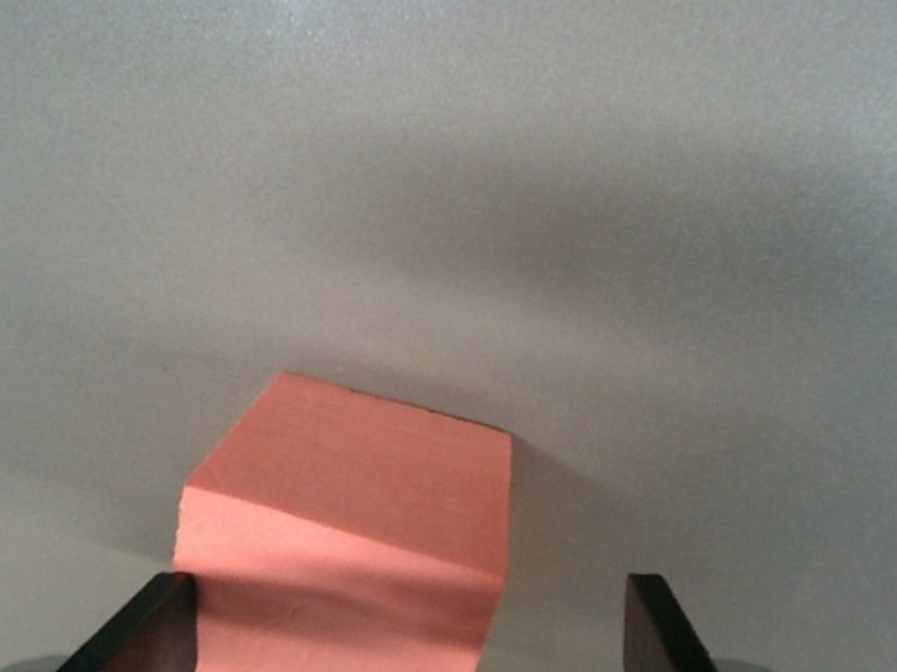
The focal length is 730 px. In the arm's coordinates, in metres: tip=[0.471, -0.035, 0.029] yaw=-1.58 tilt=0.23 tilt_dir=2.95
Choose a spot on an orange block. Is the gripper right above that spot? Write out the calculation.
Orange block: at (342, 528)
Spot straight below the gripper: (412, 609)
Gap right in the image ≈ -0.009 m
Gap up in the image ≈ 0.034 m
Image right, in the arm's axes = (cos(yaw), sin(yaw)) = (cos(-1.58), sin(-1.58)) = (-0.009, -1.000)
Image up, in the arm's axes = (-sin(yaw), cos(yaw)) = (1.000, -0.009)
Move = gap right · image right + gap up · image up = -0.009 · (-0.009, -1.000) + 0.034 · (1.000, -0.009) = (0.034, 0.009) m
Goal = tip + move = (0.471, -0.035) + (0.034, 0.009) = (0.505, -0.026) m
Distance to move = √(0.034² + 0.009²) = 0.035 m
Lined up (within 0.02 m)? 0.035 ≥ 0.02, so no
